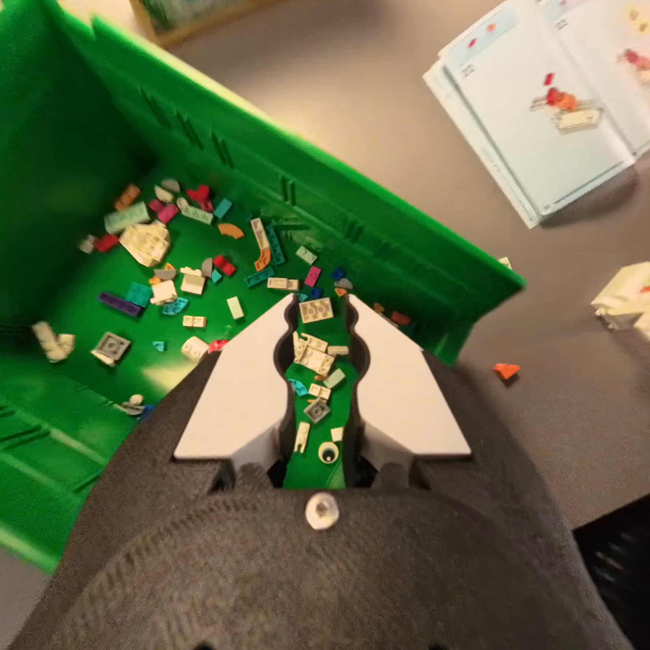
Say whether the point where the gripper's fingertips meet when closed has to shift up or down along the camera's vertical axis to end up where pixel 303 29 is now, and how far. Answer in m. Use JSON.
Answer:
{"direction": "up", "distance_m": 0.251}

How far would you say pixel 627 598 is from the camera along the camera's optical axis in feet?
0.756

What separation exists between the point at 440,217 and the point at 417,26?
7.18 inches

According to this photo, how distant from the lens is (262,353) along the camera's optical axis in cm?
9.4

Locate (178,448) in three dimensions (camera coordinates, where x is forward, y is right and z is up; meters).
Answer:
(0.064, -0.034, -0.029)

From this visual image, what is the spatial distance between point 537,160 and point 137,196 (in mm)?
336

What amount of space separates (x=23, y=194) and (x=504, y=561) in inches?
10.64

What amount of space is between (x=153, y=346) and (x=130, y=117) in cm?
16.1

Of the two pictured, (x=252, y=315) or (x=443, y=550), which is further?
(x=252, y=315)

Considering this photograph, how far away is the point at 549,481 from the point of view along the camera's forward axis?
23.2 centimetres

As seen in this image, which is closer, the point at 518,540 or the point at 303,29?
the point at 518,540

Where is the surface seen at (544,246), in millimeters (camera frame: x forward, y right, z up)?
(245, 198, 71)

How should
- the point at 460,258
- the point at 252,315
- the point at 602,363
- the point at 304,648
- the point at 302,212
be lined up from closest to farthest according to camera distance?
the point at 304,648 → the point at 460,258 → the point at 302,212 → the point at 252,315 → the point at 602,363

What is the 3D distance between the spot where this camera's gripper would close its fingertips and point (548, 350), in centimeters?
21.7

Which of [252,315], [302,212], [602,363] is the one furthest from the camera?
[602,363]

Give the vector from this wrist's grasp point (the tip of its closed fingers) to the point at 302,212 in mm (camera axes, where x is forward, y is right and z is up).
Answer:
(29, -15, 59)

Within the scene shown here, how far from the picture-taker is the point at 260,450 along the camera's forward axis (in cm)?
6.6

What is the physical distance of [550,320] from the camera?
241mm

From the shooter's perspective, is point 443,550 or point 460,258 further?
point 460,258

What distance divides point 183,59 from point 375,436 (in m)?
0.335

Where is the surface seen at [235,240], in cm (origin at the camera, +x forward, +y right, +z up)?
(22.4, -7.4, 6.9)

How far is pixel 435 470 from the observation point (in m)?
0.061

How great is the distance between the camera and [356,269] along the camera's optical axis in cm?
21.2

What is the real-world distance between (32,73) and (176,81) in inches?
3.19

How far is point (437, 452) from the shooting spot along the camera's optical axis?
0.064 meters

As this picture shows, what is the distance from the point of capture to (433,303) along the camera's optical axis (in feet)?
0.626

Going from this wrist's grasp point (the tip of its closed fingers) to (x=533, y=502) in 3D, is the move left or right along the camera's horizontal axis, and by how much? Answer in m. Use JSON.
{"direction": "right", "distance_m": 0.042}
